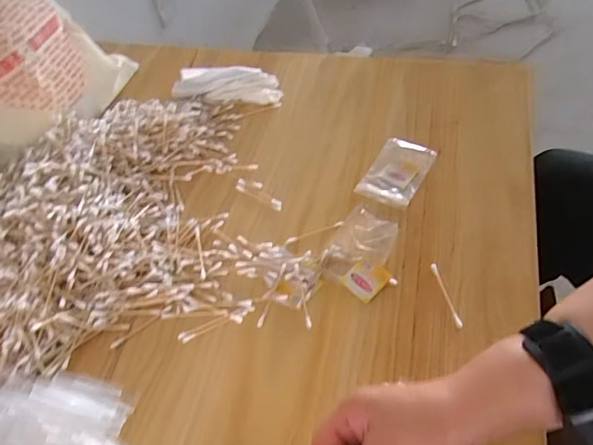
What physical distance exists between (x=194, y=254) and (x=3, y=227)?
0.212 m

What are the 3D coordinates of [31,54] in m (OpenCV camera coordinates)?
(-0.347, -0.221, 0.578)

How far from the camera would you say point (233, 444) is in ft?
1.306

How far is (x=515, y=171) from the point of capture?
538 mm

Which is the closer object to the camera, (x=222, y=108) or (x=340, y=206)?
(x=340, y=206)

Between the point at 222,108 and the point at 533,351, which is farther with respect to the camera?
the point at 222,108

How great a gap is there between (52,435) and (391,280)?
13.94 inches

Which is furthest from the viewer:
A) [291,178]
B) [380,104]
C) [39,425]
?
[380,104]

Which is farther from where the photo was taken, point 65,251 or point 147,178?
point 147,178

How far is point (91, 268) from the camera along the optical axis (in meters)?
0.496

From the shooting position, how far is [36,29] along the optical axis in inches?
23.10

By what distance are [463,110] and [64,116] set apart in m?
0.551

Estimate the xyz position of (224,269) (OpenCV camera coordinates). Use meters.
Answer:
(-0.082, 0.053, 0.504)

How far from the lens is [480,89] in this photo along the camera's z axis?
633 mm

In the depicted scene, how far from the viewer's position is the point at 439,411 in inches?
11.78

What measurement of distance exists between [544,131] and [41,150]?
1.268 meters

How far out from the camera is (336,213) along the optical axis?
0.547 metres

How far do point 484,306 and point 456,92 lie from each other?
32.8 cm

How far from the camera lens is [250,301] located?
0.476 meters

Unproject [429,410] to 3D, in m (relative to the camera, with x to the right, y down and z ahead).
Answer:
(0.091, 0.128, 0.301)

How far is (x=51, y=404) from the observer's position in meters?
0.407

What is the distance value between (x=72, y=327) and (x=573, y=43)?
1.601m

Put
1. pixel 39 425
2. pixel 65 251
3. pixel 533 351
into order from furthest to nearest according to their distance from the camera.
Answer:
pixel 65 251 → pixel 39 425 → pixel 533 351
